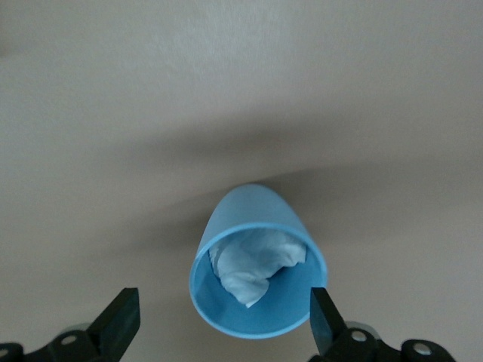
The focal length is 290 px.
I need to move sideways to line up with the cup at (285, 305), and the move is 3.9 centimetres to the right.
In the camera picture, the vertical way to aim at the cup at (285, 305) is down.
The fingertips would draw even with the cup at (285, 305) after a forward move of 3.6 centimetres.
